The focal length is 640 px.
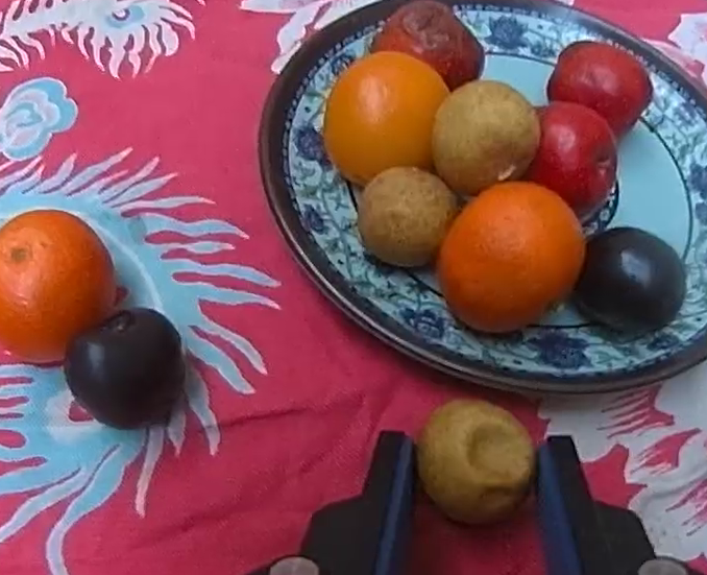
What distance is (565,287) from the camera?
13.2 cm

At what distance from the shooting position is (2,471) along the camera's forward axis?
129 millimetres

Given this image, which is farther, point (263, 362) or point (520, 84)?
point (520, 84)

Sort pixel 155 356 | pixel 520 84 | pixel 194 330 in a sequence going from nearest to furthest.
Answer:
pixel 155 356 < pixel 194 330 < pixel 520 84

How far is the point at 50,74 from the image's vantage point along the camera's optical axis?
0.20 meters

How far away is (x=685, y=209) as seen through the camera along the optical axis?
173 mm

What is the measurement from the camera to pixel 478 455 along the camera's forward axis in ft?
0.37

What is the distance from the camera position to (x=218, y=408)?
0.462 feet

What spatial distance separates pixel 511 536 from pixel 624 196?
10.5 cm

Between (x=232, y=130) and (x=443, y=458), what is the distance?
0.12m

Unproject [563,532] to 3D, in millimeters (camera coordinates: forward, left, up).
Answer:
(88, -31, -37)

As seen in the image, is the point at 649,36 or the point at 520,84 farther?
the point at 649,36

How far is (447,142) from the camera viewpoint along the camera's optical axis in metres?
0.14

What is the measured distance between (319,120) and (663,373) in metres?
0.12

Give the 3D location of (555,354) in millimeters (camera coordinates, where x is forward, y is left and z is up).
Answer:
(144, -47, -16)

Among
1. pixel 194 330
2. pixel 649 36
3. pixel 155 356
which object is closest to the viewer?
pixel 155 356

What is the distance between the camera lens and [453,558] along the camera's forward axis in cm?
12.5

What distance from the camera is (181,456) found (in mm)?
135

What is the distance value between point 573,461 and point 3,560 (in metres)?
0.12

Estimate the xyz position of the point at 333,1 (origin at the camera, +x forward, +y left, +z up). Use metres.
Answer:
(0.223, 0.011, 0.106)

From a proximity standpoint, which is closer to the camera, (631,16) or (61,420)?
(61,420)

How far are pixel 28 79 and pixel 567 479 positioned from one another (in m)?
0.21

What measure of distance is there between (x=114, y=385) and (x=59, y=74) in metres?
0.13
